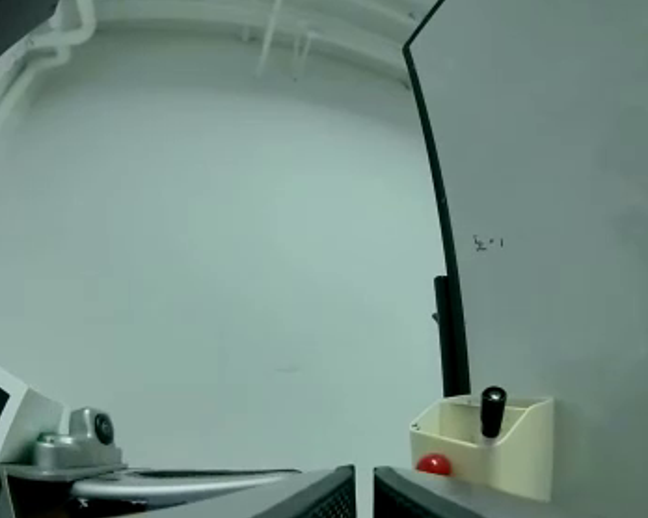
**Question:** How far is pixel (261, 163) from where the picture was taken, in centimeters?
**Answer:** About 153.9 cm.

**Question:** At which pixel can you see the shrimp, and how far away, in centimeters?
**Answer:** Can't see any shrimp.

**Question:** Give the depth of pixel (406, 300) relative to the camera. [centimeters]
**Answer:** About 152.5 cm.

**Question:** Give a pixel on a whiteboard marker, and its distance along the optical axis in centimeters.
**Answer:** (492, 408), 15.2 cm

